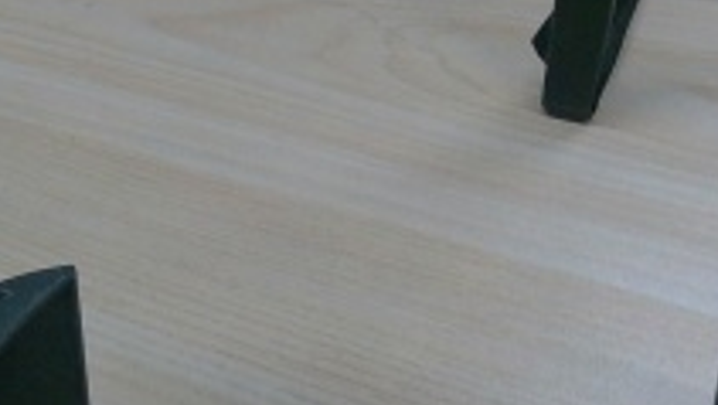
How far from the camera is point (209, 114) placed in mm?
203

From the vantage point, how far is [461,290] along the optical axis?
0.512ft

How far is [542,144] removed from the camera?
0.604 ft

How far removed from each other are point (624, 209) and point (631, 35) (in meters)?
0.065

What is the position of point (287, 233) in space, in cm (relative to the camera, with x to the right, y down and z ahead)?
(-1.7, 0.7, 17.1)

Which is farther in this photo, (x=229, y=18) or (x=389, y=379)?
(x=229, y=18)

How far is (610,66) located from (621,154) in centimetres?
2.7

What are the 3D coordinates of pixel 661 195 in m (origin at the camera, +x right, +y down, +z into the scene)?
(0.068, -0.001, 0.170)

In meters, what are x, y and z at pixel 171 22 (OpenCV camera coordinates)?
(-0.059, -0.056, 0.234)

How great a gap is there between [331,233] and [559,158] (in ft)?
0.191

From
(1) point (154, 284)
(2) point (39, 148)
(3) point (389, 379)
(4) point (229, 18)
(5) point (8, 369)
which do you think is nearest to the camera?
(5) point (8, 369)

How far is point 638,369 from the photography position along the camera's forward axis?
14.1 cm

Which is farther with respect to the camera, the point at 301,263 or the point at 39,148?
the point at 39,148

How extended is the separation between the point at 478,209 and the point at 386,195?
0.071ft

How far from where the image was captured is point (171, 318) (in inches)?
6.18

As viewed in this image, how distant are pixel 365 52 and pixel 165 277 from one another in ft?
0.295

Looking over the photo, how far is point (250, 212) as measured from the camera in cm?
17.6

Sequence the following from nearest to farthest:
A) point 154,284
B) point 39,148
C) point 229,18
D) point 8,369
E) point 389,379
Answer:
point 8,369, point 389,379, point 154,284, point 39,148, point 229,18

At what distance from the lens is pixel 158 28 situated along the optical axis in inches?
9.15

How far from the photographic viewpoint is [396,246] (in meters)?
0.165

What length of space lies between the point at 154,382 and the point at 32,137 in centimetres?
9.2

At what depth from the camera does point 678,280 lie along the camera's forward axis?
0.505 ft

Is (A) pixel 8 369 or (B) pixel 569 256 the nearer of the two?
(A) pixel 8 369
